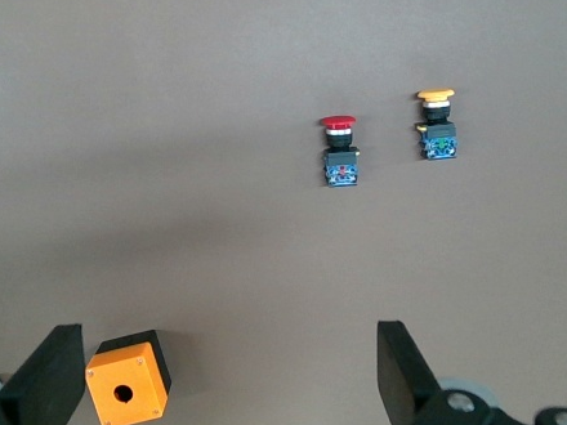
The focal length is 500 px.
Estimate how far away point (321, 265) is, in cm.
60.3
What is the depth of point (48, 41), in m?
0.567
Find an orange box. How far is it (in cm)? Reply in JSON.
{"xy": [126, 374], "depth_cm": 55.6}
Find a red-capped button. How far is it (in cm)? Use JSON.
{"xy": [335, 122], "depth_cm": 55.1}
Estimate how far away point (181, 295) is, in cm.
60.9
